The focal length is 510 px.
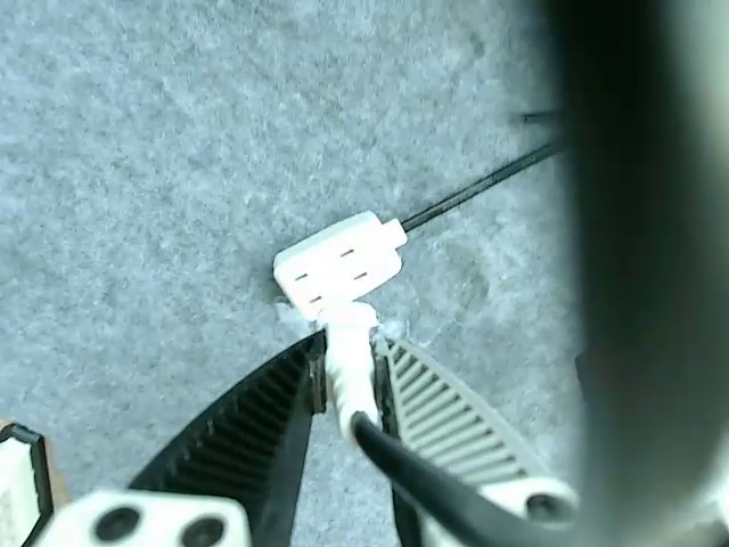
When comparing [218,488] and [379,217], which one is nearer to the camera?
[218,488]

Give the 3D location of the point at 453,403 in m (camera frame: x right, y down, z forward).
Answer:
(0.018, 0.025, 0.101)

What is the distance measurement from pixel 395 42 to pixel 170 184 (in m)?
0.107

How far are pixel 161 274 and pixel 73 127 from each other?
67 mm

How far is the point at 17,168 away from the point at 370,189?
141 millimetres

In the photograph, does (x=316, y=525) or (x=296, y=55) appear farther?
(x=316, y=525)

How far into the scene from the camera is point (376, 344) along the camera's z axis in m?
0.127

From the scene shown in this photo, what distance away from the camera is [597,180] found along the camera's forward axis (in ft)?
0.764

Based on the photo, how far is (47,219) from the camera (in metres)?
0.211

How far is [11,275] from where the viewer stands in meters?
0.218

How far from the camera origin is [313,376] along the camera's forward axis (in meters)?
0.119

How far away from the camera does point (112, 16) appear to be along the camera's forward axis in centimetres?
18.7

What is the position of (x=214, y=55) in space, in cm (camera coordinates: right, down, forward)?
(-5.7, -8.3, 19.6)

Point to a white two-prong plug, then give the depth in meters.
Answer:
[351,382], 0.114 meters

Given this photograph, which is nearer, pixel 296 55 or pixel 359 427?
pixel 359 427

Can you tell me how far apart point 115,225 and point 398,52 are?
0.135 m

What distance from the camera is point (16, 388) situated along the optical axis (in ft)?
0.779

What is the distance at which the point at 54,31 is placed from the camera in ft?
0.614

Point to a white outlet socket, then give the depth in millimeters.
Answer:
(338, 261), 212 millimeters
